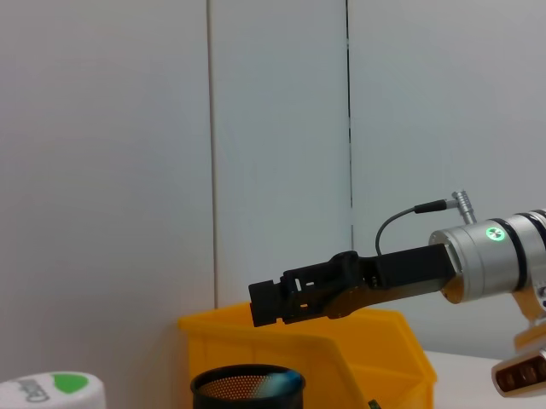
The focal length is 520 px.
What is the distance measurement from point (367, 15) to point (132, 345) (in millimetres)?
716

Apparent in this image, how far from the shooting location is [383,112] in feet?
3.02

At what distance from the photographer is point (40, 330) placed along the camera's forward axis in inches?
16.76

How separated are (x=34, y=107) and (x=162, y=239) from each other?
0.18m

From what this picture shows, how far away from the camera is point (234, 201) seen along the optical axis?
2.091 ft

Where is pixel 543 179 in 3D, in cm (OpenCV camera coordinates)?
(41.9, -4.2, 79.7)

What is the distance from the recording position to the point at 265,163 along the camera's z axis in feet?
2.30

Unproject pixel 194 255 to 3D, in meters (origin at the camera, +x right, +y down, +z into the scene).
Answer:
(-0.080, 0.053, 0.573)

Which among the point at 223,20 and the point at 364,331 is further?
the point at 223,20

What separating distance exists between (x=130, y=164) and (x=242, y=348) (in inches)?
8.06

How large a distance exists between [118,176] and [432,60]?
1.996 feet

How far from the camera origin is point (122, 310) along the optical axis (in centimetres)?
48.9

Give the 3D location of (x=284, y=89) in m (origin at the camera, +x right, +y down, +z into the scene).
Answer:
(0.025, -0.170, 0.751)

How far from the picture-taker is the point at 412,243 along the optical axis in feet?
2.95

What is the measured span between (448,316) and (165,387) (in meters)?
0.52

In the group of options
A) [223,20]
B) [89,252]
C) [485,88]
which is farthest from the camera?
[485,88]

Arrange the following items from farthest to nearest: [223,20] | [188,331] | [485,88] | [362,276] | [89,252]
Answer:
[485,88] > [223,20] > [188,331] > [89,252] > [362,276]

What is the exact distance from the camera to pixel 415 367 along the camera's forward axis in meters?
0.52

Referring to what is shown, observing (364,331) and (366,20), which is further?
(366,20)

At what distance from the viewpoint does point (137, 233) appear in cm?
50.5

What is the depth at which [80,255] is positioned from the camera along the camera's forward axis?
45.2 centimetres

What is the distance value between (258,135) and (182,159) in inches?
6.13

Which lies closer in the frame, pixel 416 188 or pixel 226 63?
pixel 226 63
